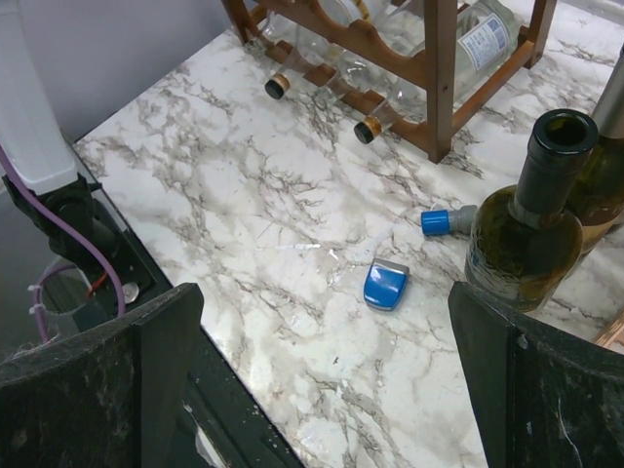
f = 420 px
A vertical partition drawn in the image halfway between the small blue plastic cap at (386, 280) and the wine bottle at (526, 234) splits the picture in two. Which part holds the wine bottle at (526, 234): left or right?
right
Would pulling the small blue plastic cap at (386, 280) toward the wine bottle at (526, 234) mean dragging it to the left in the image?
no
